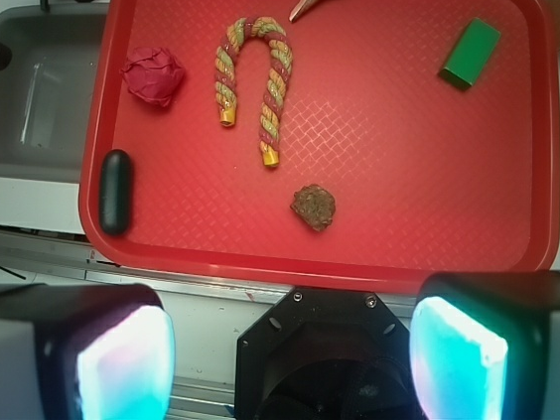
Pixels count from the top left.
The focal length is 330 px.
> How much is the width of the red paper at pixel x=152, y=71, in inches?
Roughly 1.7in.
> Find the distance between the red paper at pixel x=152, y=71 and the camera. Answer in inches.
Roughly 10.4in.
